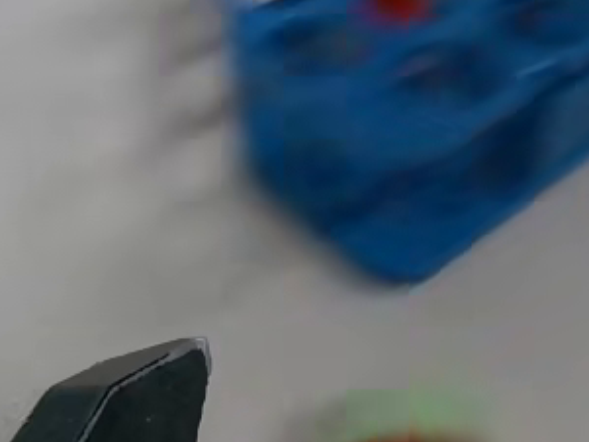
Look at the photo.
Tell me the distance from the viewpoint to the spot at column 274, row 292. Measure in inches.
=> ~8.2 in.
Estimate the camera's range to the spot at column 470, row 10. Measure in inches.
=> ~8.4 in.
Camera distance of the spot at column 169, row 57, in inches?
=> ~11.3 in.
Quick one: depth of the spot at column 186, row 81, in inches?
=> ~10.9 in.
